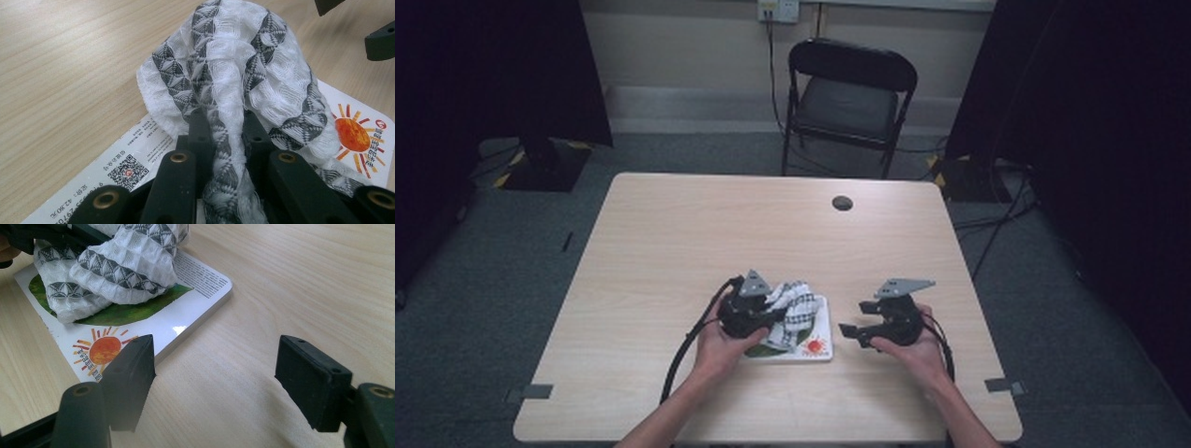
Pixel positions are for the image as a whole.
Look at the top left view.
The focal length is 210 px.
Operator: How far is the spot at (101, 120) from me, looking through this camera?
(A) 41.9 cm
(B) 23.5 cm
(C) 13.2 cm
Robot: C
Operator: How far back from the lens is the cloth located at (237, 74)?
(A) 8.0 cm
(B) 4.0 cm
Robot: A
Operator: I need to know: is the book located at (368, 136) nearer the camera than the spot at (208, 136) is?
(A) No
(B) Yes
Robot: A
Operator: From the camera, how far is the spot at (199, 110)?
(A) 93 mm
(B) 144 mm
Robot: A
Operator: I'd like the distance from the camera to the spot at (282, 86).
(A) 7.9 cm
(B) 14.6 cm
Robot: A
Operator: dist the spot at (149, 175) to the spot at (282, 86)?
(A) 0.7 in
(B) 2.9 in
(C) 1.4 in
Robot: B
